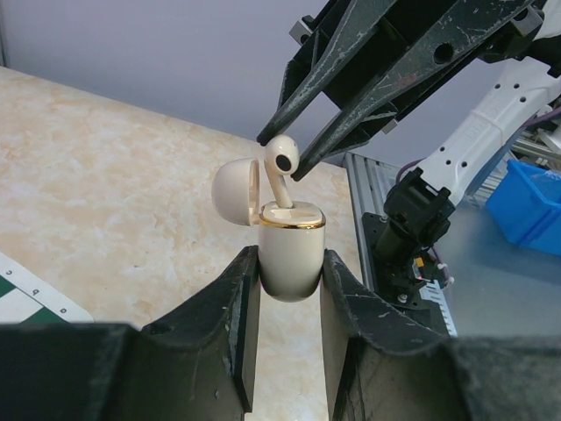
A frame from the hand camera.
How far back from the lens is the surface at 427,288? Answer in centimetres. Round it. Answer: 58 cm
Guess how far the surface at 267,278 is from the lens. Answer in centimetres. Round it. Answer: 13 cm
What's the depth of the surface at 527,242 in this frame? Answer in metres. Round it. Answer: 0.74 m
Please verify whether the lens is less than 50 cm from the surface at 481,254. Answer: no
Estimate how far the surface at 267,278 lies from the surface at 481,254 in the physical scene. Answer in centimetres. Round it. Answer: 68 cm
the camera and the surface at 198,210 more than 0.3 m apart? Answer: yes
